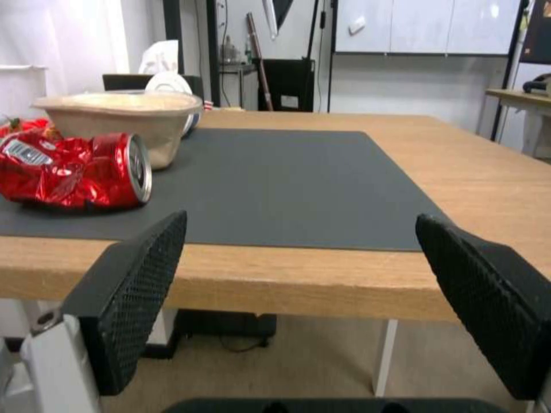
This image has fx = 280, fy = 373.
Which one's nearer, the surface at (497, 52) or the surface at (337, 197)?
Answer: surface at (337, 197)
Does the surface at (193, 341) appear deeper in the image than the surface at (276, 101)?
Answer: no
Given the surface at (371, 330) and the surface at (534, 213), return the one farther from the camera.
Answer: surface at (371, 330)
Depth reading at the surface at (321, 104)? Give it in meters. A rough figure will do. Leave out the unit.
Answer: 2.8
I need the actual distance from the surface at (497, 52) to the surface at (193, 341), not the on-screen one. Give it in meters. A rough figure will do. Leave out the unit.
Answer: 2.9
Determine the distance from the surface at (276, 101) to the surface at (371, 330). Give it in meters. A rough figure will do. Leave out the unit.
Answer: 2.0
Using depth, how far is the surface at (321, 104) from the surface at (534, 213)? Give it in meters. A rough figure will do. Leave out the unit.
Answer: 2.7
